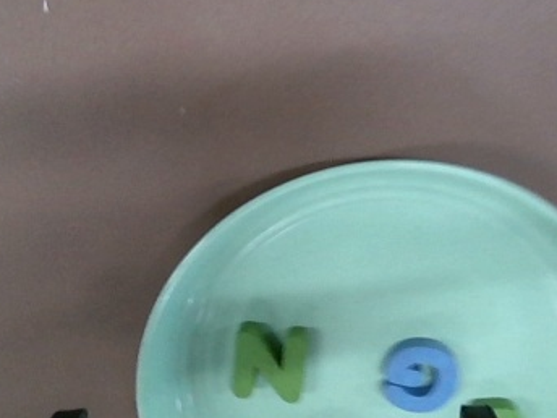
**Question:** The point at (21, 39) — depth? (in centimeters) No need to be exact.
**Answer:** It's about 24 cm away.

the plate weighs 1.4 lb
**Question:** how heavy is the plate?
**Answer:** 1.4 lb

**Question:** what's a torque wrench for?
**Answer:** it tightens a nut or bolt to a set amount of torque.

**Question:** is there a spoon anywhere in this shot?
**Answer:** no, no spoon

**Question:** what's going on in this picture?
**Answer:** a mint green plate sits on a brownish surface with a green n, a blue letter that looks like a g and part of another green piece on it.

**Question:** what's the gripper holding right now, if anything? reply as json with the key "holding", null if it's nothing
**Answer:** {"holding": null}

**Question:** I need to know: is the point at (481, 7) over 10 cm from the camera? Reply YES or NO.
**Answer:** YES

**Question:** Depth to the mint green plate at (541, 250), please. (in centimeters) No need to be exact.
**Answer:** I'd say 24 cm.

